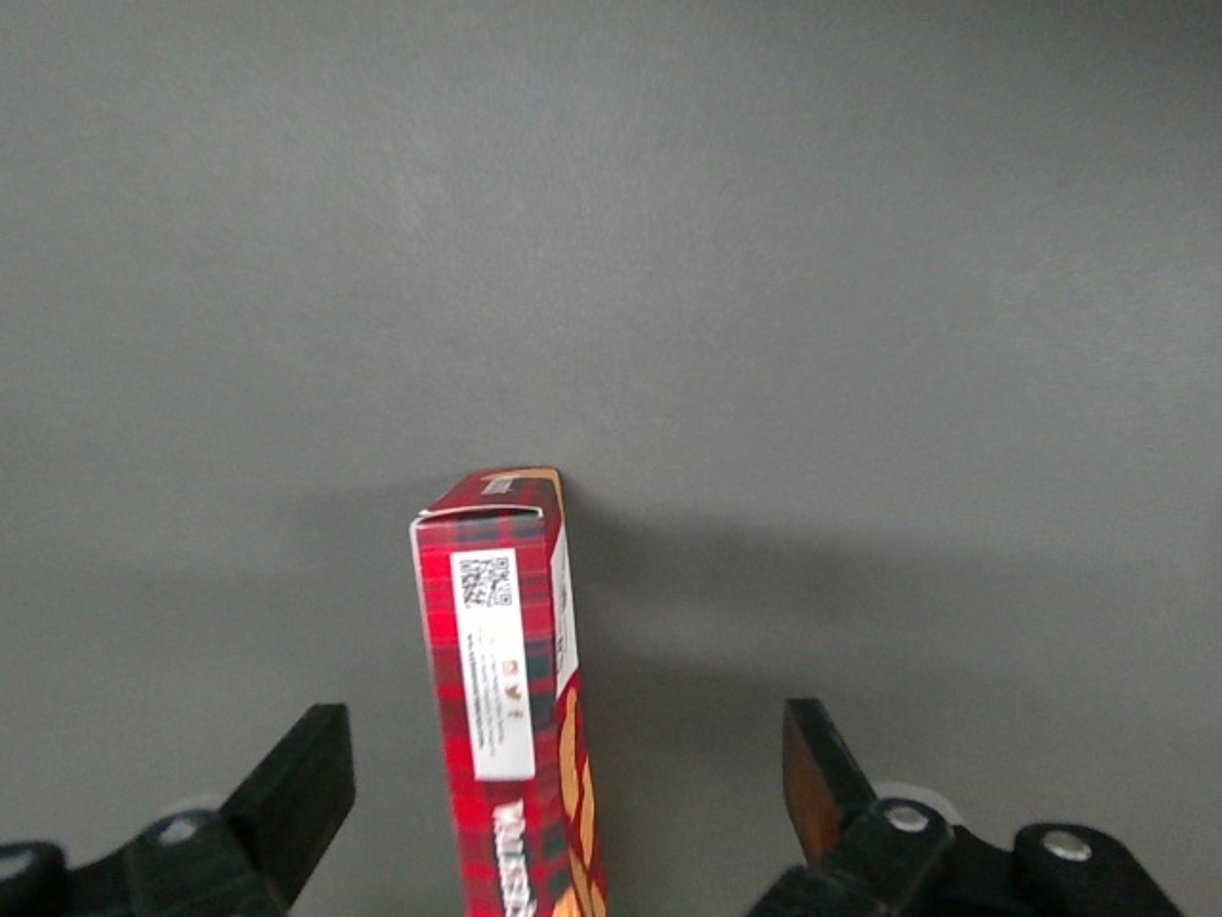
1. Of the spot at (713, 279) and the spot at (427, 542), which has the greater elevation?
The spot at (427, 542)
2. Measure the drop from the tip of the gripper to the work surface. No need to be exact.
Roughly 166 mm
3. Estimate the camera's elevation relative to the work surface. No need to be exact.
Roughly 320 mm
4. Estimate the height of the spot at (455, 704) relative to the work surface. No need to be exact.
Roughly 98 mm
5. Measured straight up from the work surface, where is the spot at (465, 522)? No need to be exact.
Roughly 96 mm
